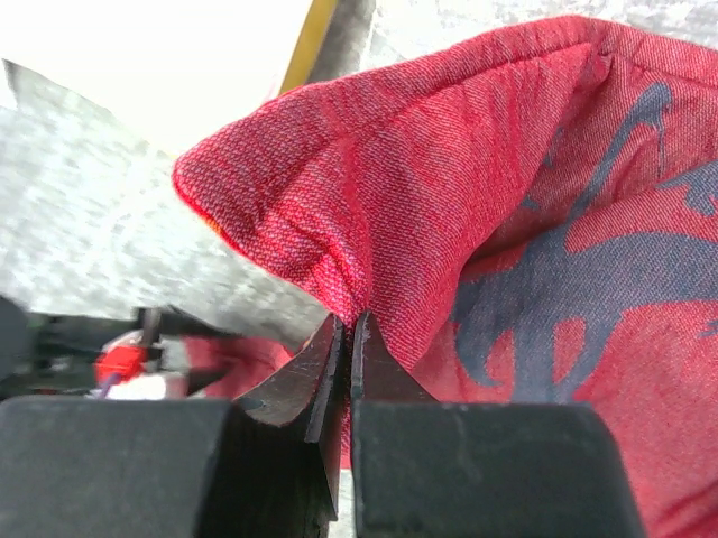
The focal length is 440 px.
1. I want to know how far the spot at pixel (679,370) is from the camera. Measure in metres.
The range from the camera to the spot at pixel (679,370) is 0.271 m.
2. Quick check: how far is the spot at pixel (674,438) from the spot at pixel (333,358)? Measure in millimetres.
Between the spot at pixel (674,438) and the spot at pixel (333,358), the distance is 294 mm.
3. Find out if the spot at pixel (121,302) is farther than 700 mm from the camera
no
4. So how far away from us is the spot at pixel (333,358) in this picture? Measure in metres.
The spot at pixel (333,358) is at a depth of 0.103 m.
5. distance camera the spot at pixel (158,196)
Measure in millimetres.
From where the picture was taken, the spot at pixel (158,196) is about 481 mm away.
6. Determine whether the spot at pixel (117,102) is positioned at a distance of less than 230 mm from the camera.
no
